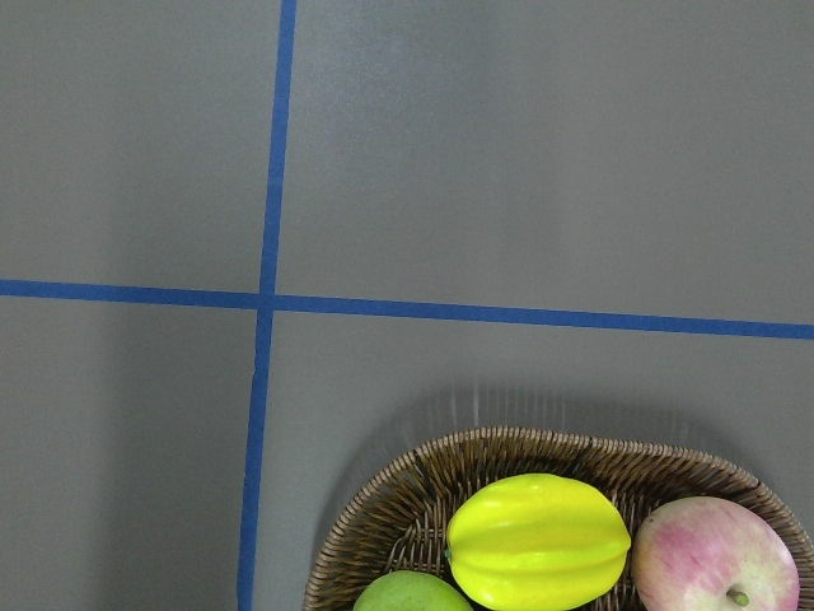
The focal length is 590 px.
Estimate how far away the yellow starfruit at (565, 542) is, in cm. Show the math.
Actual size: about 10.0 cm
Endpoints: (448, 542), (630, 542)
Apparent size = 630 - 448 = 182 px
Depth = focal length * actual size / apparent size = 590 * 10.0 / 182 = 32.4 cm
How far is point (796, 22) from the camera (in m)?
0.421
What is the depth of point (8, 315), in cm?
36.4
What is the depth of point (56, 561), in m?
0.356
